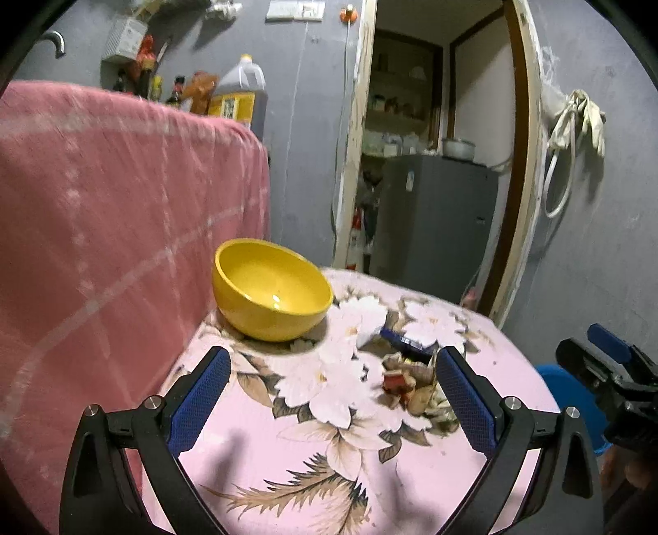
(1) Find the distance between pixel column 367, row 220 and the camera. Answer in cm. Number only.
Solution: 163.0
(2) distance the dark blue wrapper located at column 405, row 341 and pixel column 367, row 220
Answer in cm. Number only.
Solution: 145.6
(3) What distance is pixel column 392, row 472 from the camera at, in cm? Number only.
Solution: 14.3
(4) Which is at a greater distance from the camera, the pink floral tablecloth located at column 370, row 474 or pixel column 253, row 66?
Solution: pixel column 253, row 66
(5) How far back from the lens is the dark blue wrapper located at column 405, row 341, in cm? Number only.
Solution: 25.4
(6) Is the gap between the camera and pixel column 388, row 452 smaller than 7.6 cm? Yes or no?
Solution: No
